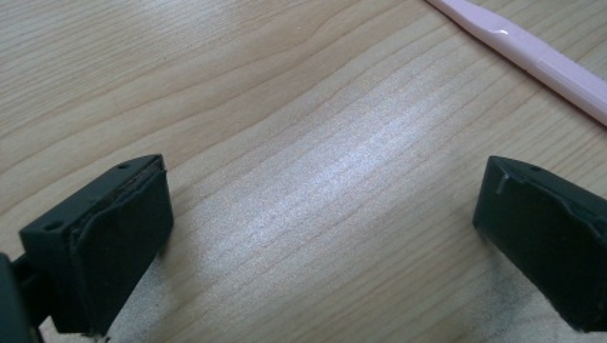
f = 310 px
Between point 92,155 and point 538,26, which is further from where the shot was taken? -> Point 538,26
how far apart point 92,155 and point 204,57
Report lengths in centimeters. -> Approx. 5.4 centimetres
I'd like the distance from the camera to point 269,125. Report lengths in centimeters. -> Approx. 11.1 centimetres
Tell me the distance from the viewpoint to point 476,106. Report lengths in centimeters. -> Approx. 11.6 centimetres
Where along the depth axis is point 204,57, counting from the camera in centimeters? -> Approx. 12.2 centimetres
